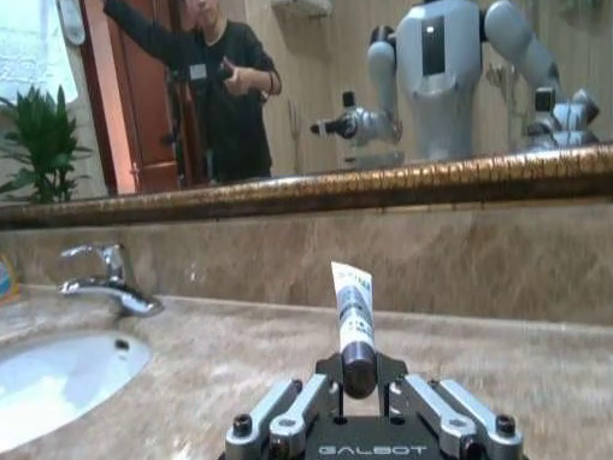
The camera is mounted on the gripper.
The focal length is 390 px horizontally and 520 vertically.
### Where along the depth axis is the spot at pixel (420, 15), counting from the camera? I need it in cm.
Approximately 127.5 cm.

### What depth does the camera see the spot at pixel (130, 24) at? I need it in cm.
Approximately 186.4 cm.

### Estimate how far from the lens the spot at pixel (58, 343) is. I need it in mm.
Approximately 850 mm.

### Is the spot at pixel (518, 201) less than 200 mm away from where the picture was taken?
Nope.

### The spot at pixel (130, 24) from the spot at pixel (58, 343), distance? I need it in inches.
Approximately 53.9 in.

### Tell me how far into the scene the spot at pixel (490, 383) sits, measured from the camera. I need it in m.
Approximately 0.424 m.

